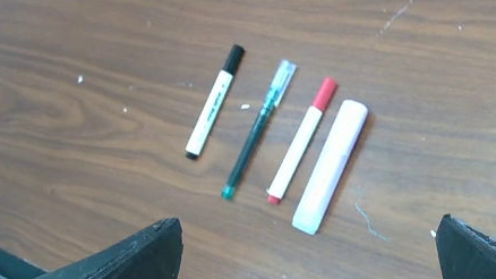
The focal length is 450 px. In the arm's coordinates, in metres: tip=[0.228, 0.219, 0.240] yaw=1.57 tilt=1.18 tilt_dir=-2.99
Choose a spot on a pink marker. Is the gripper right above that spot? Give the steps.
Pink marker: at (308, 125)
Where the gripper would land: (412, 270)
Offset right in the picture ≈ -0.081 m
Offset up in the picture ≈ 0.128 m
Picture right, in the arm's axes = (cos(yaw), sin(yaw)) = (cos(1.57), sin(1.57)) = (0.001, 1.000)
Picture up, in the arm's axes = (-sin(yaw), cos(yaw)) = (-1.000, 0.001)
Move = offset right × picture right + offset up × picture up = -0.081 × (0.001, 1.000) + 0.128 × (-1.000, 0.001) = (-0.128, -0.081) m
New position = tip + move = (0.228, 0.219) + (-0.128, -0.081) = (0.100, 0.138) m
Distance to move = √((-0.128)² + (-0.081)²) = 0.151 m
Lined up (within 0.02 m)? 0.151 ≥ 0.02, so no
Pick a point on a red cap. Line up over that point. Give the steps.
Red cap: at (328, 85)
Where the gripper would land: (412, 270)
Offset right in the picture ≈ -0.061 m
Offset up in the picture ≈ 0.163 m
Picture right, in the arm's axes = (cos(yaw), sin(yaw)) = (cos(1.57), sin(1.57)) = (0.001, 1.000)
Picture up, in the arm's axes = (-sin(yaw), cos(yaw)) = (-1.000, 0.001)
Move = offset right × picture right + offset up × picture up = -0.061 × (0.001, 1.000) + 0.163 × (-1.000, 0.001) = (-0.163, -0.061) m
New position = tip + move = (0.228, 0.219) + (-0.163, -0.061) = (0.065, 0.158) m
Distance to move = √((-0.163)² + (-0.061)²) = 0.174 m
Lined up already (within 0.02 m)? 0.174 ≥ 0.02, so no
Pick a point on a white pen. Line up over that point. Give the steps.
White pen: at (207, 116)
Where the gripper would land: (412, 270)
Offset right in the picture ≈ -0.188 m
Offset up in the picture ≈ 0.154 m
Picture right, in the arm's axes = (cos(yaw), sin(yaw)) = (cos(1.57), sin(1.57)) = (0.001, 1.000)
Picture up, in the arm's axes = (-sin(yaw), cos(yaw)) = (-1.000, 0.001)
Move = offset right × picture right + offset up × picture up = -0.188 × (0.001, 1.000) + 0.154 × (-1.000, 0.001) = (-0.154, -0.188) m
New position = tip + move = (0.228, 0.219) + (-0.154, -0.188) = (0.074, 0.031) m
Distance to move = √((-0.154)² + (-0.188)²) = 0.243 m
Lined up already (within 0.02 m)? 0.243 ≥ 0.02, so no
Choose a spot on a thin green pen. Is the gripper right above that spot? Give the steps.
Thin green pen: at (285, 70)
Where the gripper would land: (412, 270)
Offset right in the picture ≈ -0.104 m
Offset up in the picture ≈ 0.187 m
Picture right, in the arm's axes = (cos(yaw), sin(yaw)) = (cos(1.57), sin(1.57)) = (0.001, 1.000)
Picture up, in the arm's axes = (-sin(yaw), cos(yaw)) = (-1.000, 0.001)
Move = offset right × picture right + offset up × picture up = -0.104 × (0.001, 1.000) + 0.187 × (-1.000, 0.001) = (-0.187, -0.104) m
New position = tip + move = (0.228, 0.219) + (-0.187, -0.104) = (0.041, 0.115) m
Distance to move = √((-0.187)² + (-0.104)²) = 0.214 m
Lined up (within 0.02 m)? 0.214 ≥ 0.02, so no
